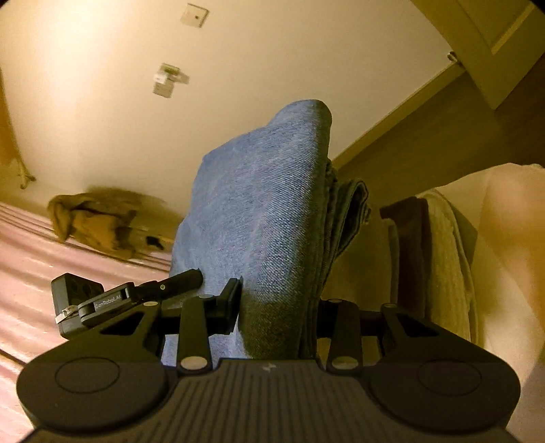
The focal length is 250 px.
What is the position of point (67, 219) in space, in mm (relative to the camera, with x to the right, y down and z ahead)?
(-1346, -81, 1287)

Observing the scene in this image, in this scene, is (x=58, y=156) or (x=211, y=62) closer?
(x=211, y=62)

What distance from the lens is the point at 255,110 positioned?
42.88 inches

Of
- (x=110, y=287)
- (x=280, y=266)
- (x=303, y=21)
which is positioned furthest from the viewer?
(x=110, y=287)

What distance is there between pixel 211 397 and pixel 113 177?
1872 millimetres

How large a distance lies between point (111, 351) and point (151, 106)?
1293 mm

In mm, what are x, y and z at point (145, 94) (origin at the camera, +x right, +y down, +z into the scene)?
(-592, -645, 972)

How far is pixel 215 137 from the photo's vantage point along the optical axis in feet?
4.069

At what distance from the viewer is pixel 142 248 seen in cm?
174.8

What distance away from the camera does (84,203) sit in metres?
1.399

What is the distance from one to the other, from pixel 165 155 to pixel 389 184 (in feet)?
3.987

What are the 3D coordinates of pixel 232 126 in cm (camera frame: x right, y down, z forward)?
(-19.2, -52.0, 117.6)

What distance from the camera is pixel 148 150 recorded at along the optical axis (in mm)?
1310

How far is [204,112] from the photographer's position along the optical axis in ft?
3.592

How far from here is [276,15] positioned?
671 mm

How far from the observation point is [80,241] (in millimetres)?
1438

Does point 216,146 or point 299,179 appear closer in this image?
point 299,179

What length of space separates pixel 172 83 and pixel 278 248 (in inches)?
45.12

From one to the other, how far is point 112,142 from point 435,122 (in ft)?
5.562

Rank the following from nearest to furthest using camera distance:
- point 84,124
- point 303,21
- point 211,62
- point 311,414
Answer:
1. point 311,414
2. point 303,21
3. point 211,62
4. point 84,124

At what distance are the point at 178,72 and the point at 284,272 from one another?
1.118 metres

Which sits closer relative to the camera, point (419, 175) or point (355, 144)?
point (419, 175)

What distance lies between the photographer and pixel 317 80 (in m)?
0.923
